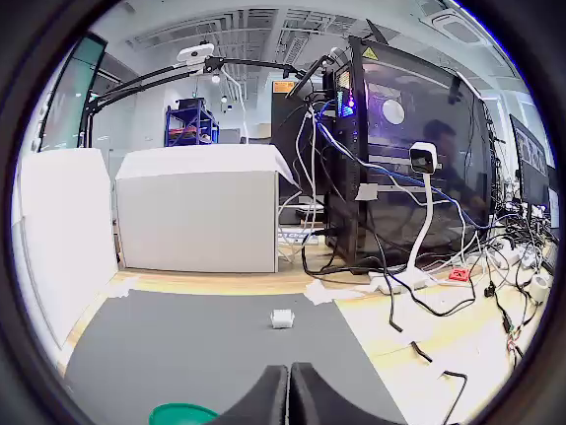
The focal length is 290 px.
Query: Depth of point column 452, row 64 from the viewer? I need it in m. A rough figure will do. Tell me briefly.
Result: The estimated depth of point column 452, row 64 from the camera is 2.69 m.
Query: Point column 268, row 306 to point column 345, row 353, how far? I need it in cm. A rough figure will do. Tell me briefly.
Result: The 3D distance between point column 268, row 306 and point column 345, row 353 comes to 16 cm.
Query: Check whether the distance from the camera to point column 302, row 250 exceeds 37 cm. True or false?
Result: true
